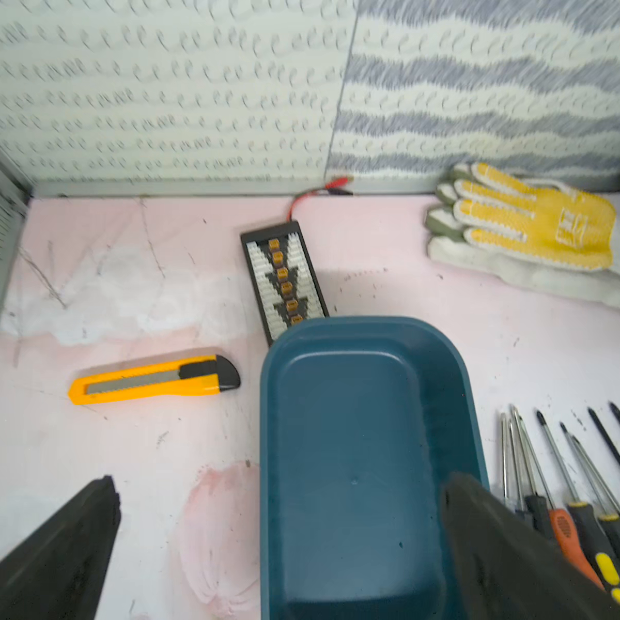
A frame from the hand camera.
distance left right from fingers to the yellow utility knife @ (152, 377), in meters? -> Roughly 0.124 meters left for the yellow utility knife @ (152, 377).
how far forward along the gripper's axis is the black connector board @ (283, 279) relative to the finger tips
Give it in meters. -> Something like 0.275 meters.
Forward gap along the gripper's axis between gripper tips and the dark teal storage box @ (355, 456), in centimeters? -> About 15.3 centimeters along the axis.
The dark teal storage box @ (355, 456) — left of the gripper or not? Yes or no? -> no
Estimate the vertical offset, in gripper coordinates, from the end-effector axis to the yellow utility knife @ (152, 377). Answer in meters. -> The up/down offset of the yellow utility knife @ (152, 377) from the tool axis, in gripper coordinates, is 0.122 meters down.
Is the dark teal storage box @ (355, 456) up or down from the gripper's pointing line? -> For pointing at the dark teal storage box @ (355, 456), the required vertical shift in the gripper's frame is down.
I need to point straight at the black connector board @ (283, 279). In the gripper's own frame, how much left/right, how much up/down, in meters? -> To line the gripper up with the black connector board @ (283, 279) in its own frame, it should move 0.001 meters right and 0.057 meters down.
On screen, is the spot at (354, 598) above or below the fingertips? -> The spot at (354, 598) appears below the fingertips in the picture.
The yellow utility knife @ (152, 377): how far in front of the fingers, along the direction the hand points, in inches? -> 8.0 inches in the pointing direction.
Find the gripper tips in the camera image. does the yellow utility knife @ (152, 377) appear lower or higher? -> The yellow utility knife @ (152, 377) is higher in the camera image.
